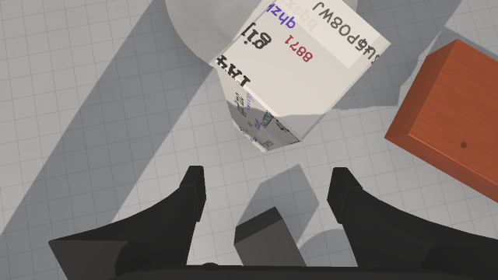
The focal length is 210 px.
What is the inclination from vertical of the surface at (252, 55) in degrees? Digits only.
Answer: 90
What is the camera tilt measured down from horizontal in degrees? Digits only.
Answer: 85
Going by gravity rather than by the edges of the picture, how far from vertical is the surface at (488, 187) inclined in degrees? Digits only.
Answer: 0
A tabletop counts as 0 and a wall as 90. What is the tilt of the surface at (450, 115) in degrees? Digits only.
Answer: 0
